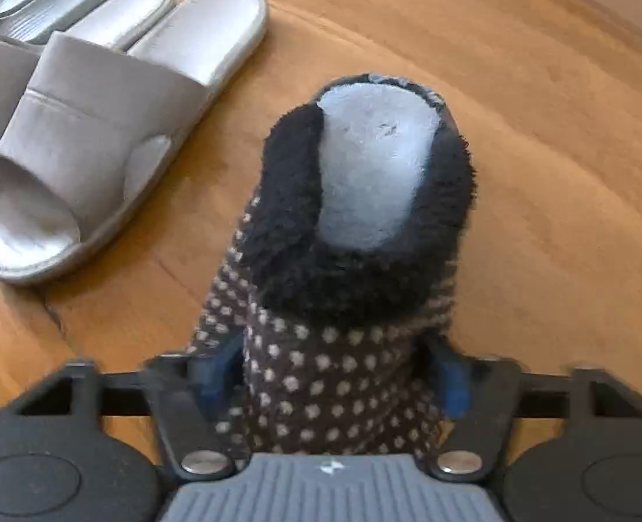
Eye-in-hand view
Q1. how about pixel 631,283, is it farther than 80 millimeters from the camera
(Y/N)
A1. Y.

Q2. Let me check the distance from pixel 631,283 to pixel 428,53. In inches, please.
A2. They're about 7.7 inches apart.

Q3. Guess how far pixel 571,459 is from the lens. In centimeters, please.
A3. The depth is 5.3 centimeters.

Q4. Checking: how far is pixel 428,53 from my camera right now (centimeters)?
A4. The depth is 26.1 centimeters.

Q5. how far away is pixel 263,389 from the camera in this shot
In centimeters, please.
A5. Estimated at 10.6 centimeters.

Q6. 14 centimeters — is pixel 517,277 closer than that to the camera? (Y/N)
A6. N.

